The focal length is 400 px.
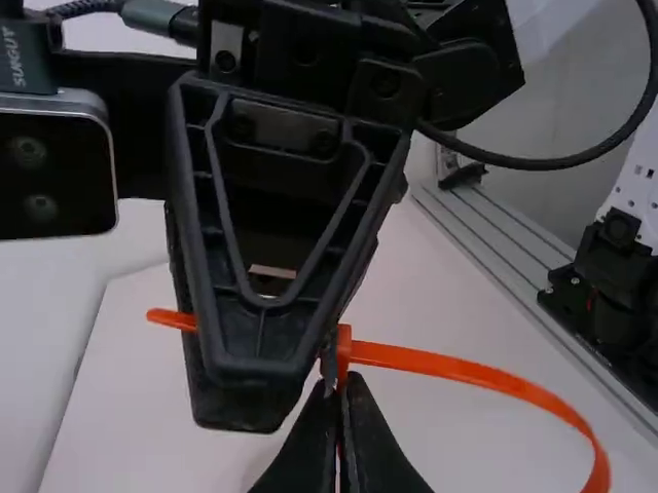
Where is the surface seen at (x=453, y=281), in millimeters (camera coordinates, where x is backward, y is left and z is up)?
(-653, -189, -51)

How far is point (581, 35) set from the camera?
2.853 feet

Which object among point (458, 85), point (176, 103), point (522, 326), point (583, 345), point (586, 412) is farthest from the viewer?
point (522, 326)

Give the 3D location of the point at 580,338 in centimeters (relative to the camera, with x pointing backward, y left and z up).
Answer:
(-47.8, -29.1, -10.6)

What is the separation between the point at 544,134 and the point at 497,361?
27.87 inches

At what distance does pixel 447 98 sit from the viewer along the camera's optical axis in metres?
0.19

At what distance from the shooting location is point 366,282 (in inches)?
27.25

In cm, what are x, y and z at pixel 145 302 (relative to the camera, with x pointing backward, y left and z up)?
(-77.1, 37.2, -10.1)

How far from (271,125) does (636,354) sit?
0.49 m

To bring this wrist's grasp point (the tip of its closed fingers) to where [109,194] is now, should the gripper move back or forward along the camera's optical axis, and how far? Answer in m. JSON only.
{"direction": "forward", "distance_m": 0.034}

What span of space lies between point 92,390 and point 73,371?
8.1 cm

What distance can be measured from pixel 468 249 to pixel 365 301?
19.8cm

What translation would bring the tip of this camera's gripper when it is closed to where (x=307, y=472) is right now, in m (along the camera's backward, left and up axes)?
(0.039, 0.005, 0.003)

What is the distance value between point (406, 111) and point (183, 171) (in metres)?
0.07

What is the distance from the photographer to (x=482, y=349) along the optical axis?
535mm

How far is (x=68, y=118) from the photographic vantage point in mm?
113

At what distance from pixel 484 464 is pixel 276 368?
0.44 metres

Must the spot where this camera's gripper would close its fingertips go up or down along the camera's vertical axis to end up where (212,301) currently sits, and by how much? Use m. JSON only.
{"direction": "up", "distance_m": 0.025}

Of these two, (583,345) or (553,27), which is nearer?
(553,27)

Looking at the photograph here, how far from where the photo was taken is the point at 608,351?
44.5 centimetres

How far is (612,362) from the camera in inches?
17.34

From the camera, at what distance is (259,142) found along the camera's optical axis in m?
0.11

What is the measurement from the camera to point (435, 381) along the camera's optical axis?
509 millimetres

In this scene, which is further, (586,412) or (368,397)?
(586,412)

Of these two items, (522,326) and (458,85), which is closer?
(458,85)

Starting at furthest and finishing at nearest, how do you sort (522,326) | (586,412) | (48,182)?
(522,326)
(586,412)
(48,182)

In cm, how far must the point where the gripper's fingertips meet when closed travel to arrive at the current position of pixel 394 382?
45.3
